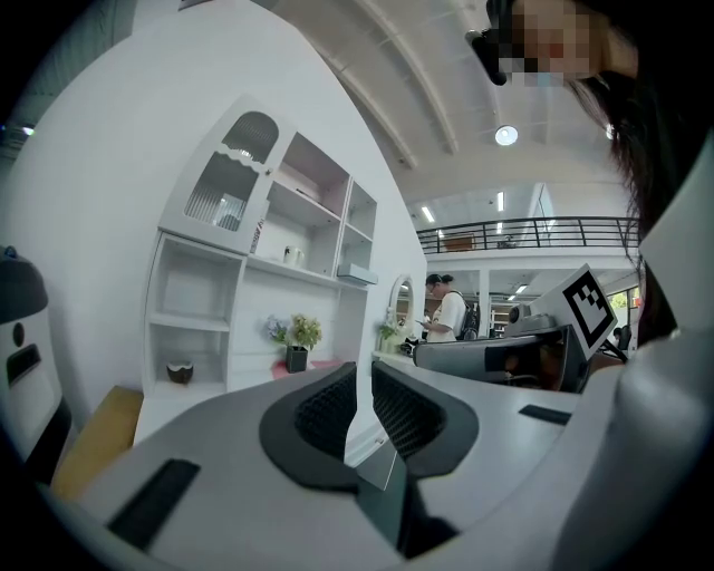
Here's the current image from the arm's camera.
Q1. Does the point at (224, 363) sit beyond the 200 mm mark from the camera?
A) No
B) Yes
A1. B)

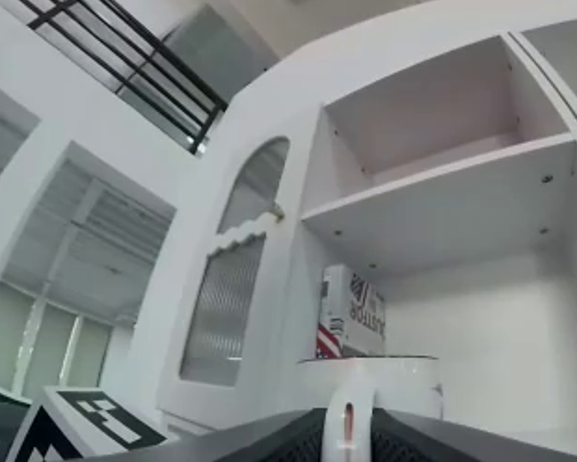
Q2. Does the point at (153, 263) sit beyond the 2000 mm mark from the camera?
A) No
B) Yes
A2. B)

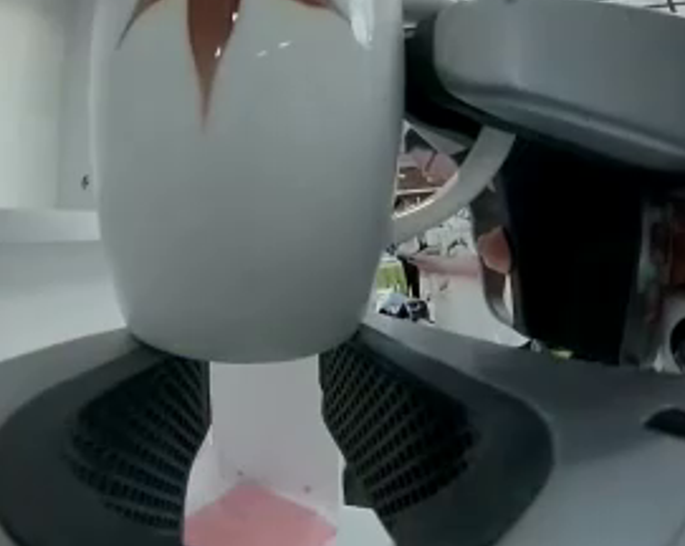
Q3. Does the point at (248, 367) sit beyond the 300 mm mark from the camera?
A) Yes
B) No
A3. A)

